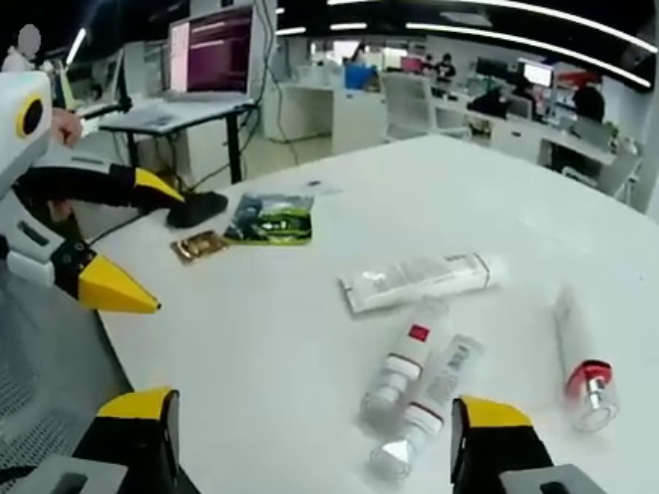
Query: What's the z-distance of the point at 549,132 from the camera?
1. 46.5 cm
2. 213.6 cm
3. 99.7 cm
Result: 2
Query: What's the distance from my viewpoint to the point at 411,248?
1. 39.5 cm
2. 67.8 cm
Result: 1
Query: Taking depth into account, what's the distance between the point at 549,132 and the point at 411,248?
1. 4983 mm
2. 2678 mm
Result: 2
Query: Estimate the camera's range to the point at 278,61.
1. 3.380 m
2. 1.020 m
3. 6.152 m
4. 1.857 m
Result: 1
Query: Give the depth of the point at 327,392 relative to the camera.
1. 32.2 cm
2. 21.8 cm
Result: 2
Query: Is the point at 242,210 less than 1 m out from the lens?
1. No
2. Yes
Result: 2
